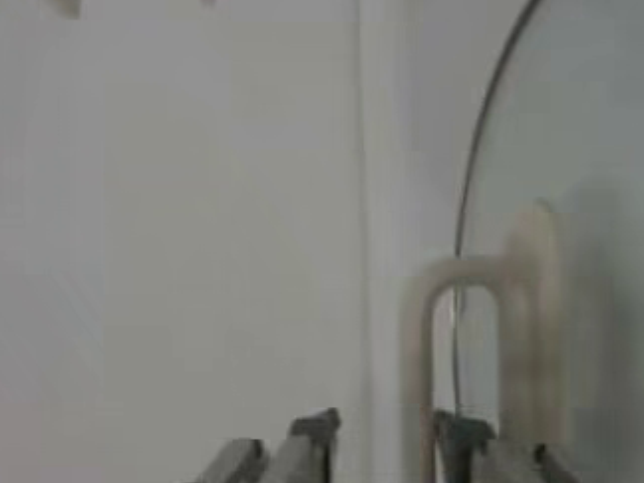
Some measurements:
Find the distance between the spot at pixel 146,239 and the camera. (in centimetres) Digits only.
57.3
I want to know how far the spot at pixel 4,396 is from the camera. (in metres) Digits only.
0.565
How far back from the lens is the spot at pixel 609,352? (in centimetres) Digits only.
22.3
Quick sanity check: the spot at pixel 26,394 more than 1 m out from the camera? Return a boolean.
False
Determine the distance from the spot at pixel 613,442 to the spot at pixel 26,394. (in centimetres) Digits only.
50.0
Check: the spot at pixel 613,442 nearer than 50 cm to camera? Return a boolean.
True
